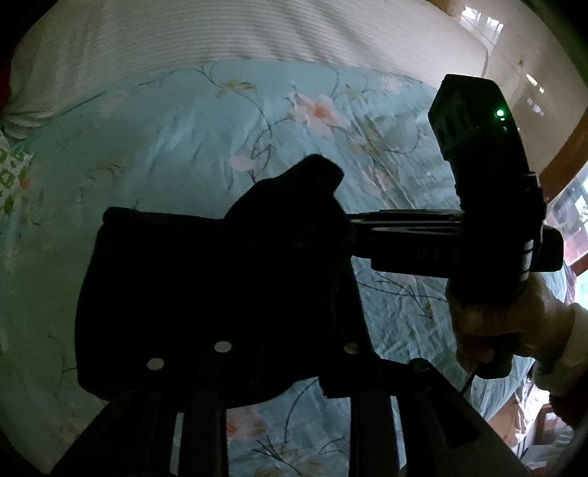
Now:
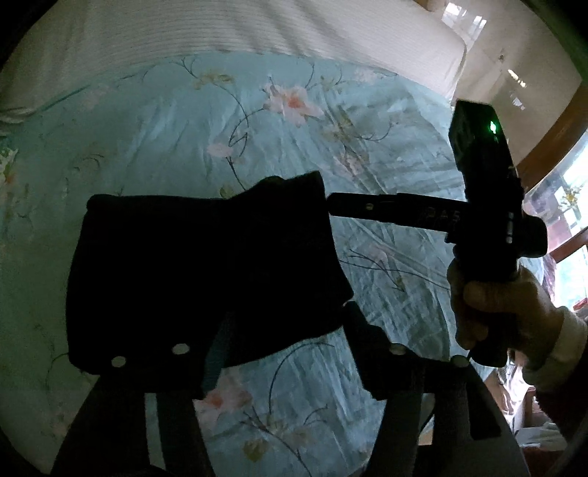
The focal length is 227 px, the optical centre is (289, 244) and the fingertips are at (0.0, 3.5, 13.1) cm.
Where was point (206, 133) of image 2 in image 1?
[227, 144]
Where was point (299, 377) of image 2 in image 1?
[318, 408]
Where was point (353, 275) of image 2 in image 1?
[381, 301]
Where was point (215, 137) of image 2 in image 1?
[237, 148]
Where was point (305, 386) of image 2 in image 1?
[324, 417]
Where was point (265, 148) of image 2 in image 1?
[289, 162]
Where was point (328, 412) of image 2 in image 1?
[345, 442]
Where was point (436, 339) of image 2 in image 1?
[460, 368]
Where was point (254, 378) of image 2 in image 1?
[271, 408]
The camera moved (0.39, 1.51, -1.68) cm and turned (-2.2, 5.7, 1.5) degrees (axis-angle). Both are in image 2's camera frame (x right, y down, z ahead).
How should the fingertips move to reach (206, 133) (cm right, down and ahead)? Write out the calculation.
Same point in image 1: (227, 144)
Lens distortion: too large to triangulate
Depth by eye ≈ 27.3 cm
Right of the camera ≈ -11.6 cm
Down from the camera ≈ -15.6 cm
From the fingertips = (right, down, depth) − fingertips = (-11.6, -15.6, 27.3) − (0.0, 3.5, 13.1) = (-11.6, -19.1, 14.2) cm
Between the fingers? no
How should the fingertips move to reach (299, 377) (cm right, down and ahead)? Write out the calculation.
Same point in image 1: (318, 408)
Lens distortion: too large to triangulate
Depth by eye ≈ 19.3 cm
Right of the camera ≈ 0.9 cm
Down from the camera ≈ 12.9 cm
From the fingertips = (right, down, depth) − fingertips = (0.9, 12.9, 19.3) − (0.0, 3.5, 13.1) = (0.9, 9.4, 6.2) cm
Between the fingers? no
